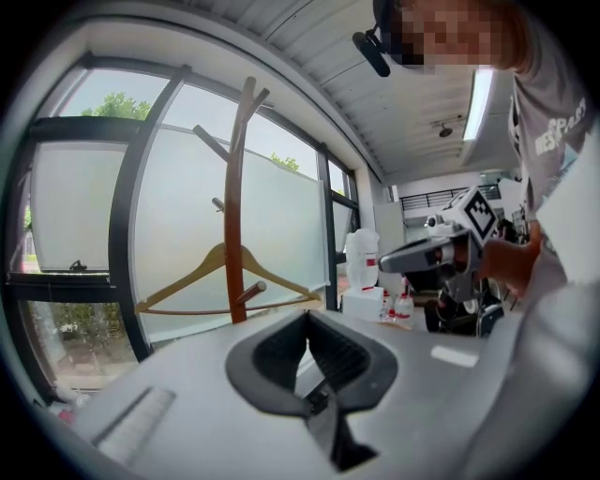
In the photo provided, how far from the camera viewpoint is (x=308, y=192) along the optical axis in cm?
156.0

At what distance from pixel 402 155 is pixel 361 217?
1.685 metres

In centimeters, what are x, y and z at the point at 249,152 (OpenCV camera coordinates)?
(-44.2, -72.9, 103.3)

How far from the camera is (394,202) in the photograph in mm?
1973

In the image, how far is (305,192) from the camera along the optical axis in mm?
1515

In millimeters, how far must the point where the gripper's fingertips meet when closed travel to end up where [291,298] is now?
1225

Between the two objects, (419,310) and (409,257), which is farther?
(419,310)

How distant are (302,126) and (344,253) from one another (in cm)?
172.4

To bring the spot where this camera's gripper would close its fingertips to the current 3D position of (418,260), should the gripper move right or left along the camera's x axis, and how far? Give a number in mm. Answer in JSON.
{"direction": "right", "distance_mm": 144}

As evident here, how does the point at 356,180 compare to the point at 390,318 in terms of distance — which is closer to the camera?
the point at 390,318

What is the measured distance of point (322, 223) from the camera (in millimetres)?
1681

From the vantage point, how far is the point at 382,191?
3204 millimetres

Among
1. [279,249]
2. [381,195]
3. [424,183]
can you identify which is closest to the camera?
[279,249]

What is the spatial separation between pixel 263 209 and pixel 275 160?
1.678 ft

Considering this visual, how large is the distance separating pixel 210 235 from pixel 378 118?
98.34 inches

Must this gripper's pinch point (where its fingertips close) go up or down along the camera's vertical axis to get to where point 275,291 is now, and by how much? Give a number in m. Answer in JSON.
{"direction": "down", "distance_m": 0.375}

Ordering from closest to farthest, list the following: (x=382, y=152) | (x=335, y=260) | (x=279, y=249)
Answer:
(x=279, y=249) < (x=335, y=260) < (x=382, y=152)

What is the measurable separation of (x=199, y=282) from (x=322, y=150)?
1.990 m

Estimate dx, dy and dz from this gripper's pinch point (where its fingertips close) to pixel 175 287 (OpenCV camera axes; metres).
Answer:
(-0.254, 0.040, 0.102)

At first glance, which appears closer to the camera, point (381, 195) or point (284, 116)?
point (284, 116)

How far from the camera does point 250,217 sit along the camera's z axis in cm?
101.6

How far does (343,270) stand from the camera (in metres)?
1.933

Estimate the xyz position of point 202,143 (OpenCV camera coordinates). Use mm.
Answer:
(-700, -665, 748)

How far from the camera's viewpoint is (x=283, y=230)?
124.4cm

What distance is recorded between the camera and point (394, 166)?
275.3cm

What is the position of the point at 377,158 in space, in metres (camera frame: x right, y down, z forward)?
(1.581, -1.710, 2.560)

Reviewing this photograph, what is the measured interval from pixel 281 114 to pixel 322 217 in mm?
1278
